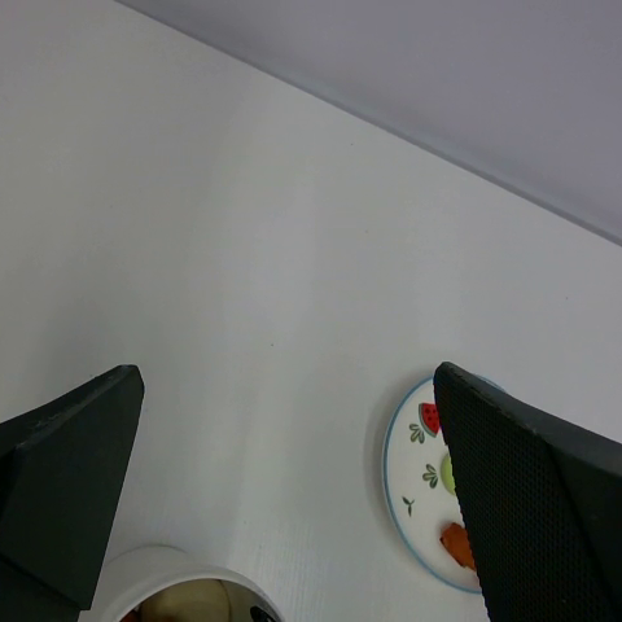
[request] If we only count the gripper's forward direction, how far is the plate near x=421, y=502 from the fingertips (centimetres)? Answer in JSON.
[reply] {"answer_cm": 8.7}
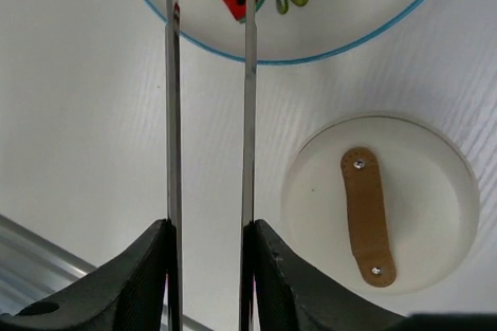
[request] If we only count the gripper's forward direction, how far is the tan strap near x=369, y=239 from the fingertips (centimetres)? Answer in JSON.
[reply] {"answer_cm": 2.9}
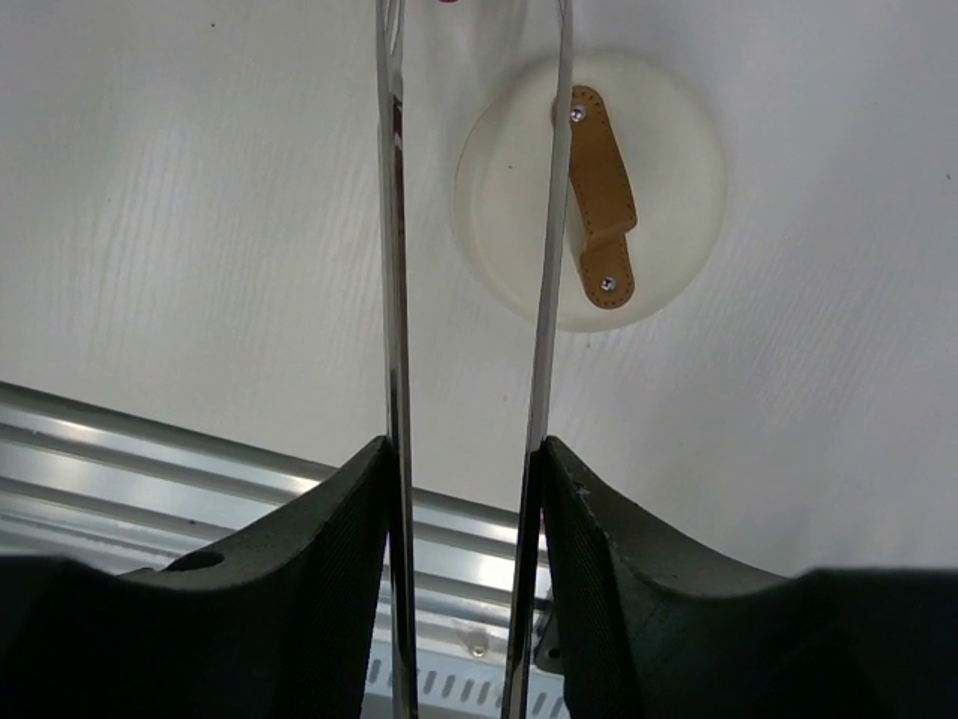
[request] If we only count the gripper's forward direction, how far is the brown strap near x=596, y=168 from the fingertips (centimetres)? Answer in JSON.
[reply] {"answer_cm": 10.5}
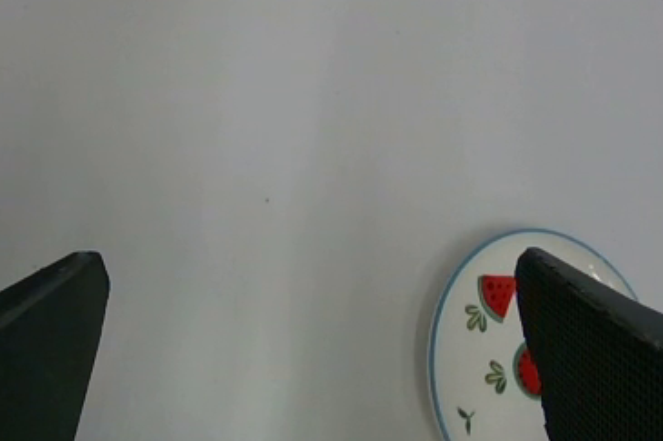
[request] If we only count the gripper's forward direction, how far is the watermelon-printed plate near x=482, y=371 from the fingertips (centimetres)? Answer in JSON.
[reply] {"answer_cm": 12.7}
